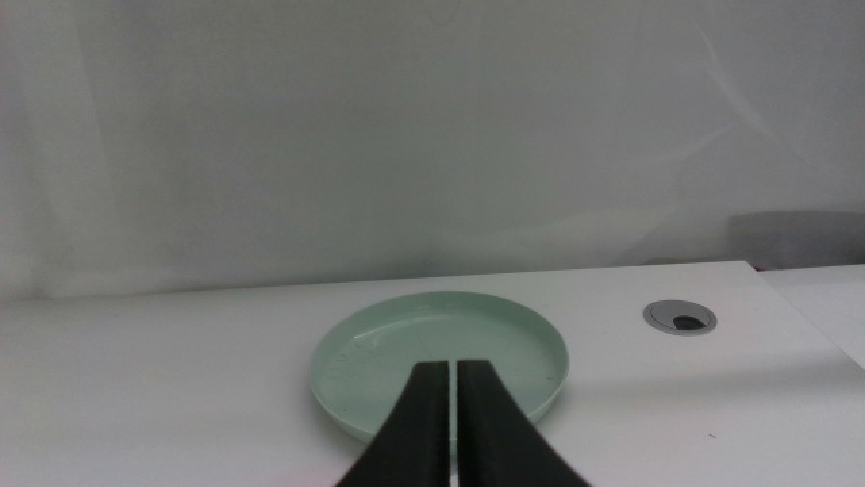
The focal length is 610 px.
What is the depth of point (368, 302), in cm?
56.0
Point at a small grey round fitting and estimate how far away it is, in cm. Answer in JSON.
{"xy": [685, 318], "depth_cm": 50.5}
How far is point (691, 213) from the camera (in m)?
0.633
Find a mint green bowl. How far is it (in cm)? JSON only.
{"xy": [446, 325], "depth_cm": 50.5}
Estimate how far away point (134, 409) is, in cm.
43.0
